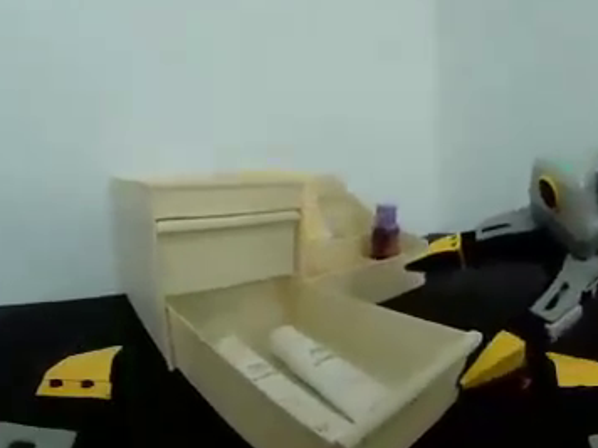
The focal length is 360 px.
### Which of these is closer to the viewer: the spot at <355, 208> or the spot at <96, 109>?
The spot at <96, 109>.

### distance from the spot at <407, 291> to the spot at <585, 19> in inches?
About 27.2 inches.

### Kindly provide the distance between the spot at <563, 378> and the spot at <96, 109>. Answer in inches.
About 18.6 inches.

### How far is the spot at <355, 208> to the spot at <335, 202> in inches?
About 1.3 inches.

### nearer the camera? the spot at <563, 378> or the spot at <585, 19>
The spot at <563, 378>.

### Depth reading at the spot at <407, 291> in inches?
About 17.3 inches.

